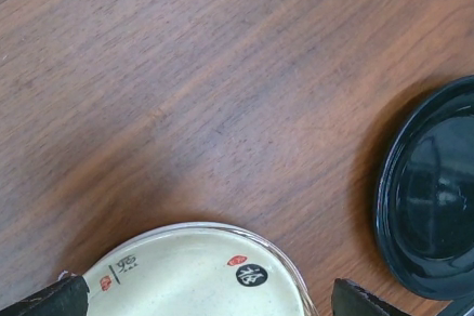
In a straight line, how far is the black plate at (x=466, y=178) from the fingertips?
About 0.227 m
